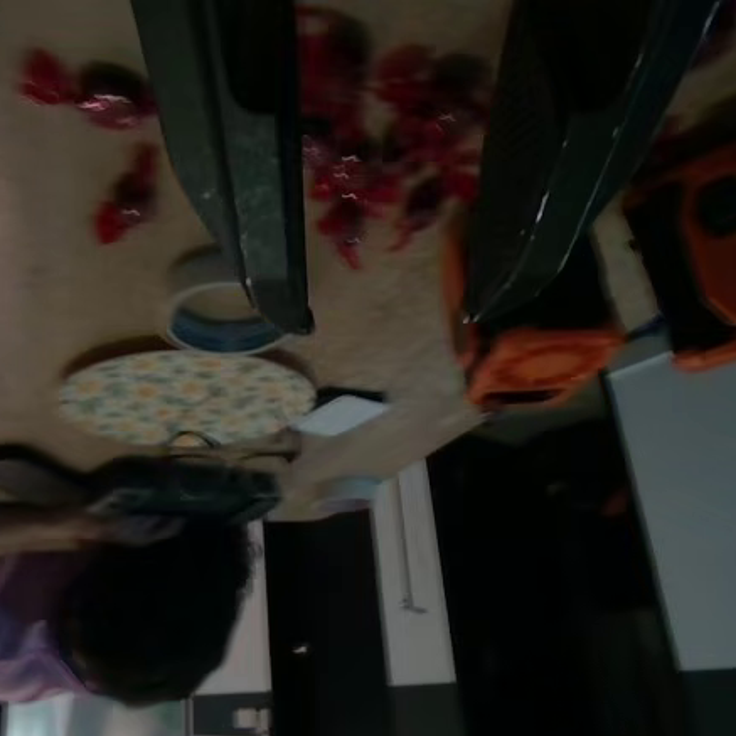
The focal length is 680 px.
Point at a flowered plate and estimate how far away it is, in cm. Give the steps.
Location: (150, 396)
Edges: (61, 397), (314, 397)
Apparent span = 314 − 61 = 253 px
Actual span ≈ 18.6 cm
Distance from the camera = focal length × actual span / apparent span = 680 × 18.6 / 253 = 50.0 cm
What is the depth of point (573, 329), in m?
0.282
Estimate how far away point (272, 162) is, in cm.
7.0
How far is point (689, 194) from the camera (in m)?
0.283
